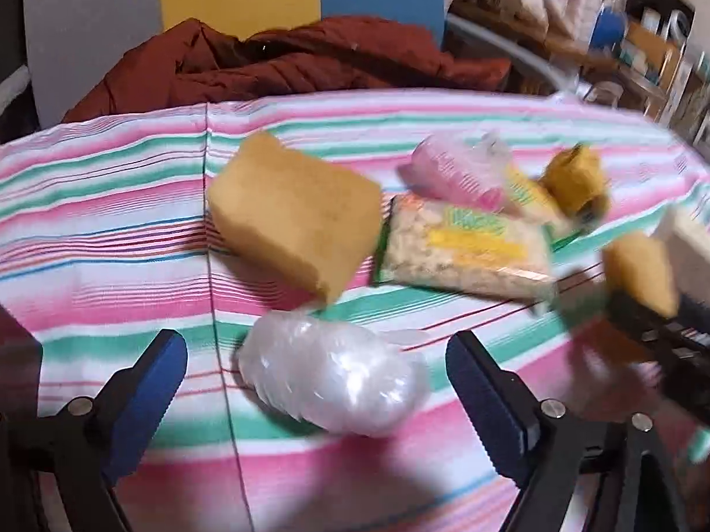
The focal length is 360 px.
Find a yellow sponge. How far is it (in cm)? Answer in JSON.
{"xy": [292, 212], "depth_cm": 15.5}
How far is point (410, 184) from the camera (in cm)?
23.7
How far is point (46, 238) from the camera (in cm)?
18.7
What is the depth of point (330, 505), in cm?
10.5
